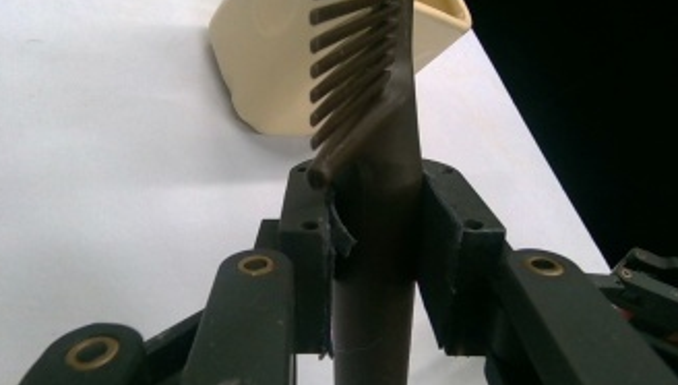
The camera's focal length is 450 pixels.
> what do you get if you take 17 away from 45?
you get 28.
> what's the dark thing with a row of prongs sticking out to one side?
it looks like a comb with wide teeth.
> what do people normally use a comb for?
it's normally used for tidying and untangling hair.
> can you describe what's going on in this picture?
a black robotic gripper is holding a dark brownish comb between its two jaws over a white surface. a cream-coloured container sits just behind it, and the area off to the right is black.
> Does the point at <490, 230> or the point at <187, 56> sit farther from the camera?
The more distant is the point at <187, 56>.
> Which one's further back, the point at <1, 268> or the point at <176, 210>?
The point at <176, 210> is further away.
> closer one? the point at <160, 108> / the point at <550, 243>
The nearer one is the point at <160, 108>.
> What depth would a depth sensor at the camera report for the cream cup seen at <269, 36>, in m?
0.210 metres from the camera.
